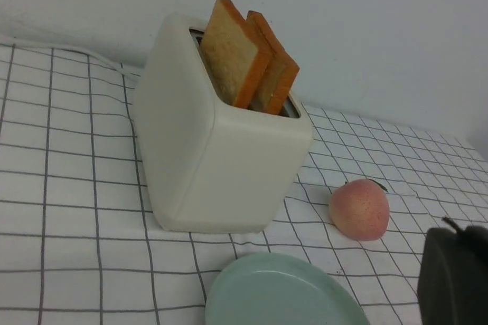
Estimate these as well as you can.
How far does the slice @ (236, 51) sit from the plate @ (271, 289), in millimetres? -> 249 millimetres
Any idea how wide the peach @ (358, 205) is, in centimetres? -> 7.7 centimetres
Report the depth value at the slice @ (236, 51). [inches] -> 18.3 inches
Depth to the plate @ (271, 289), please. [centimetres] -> 50.1 centimetres
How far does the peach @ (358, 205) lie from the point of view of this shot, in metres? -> 0.599 metres
